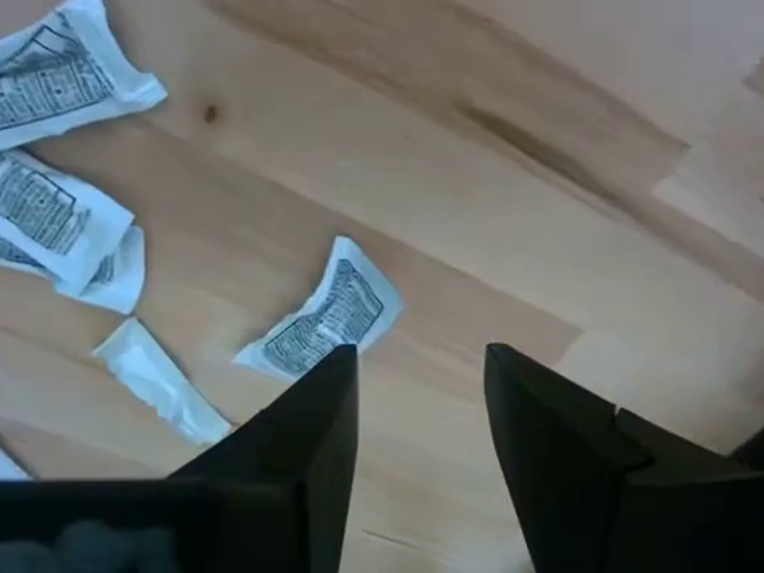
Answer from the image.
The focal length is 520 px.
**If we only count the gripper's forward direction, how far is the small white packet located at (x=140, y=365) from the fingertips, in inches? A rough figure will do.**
Still 2 in.

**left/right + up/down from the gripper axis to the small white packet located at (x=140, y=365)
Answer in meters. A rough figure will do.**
It's 0.09 m left and 0.03 m down.

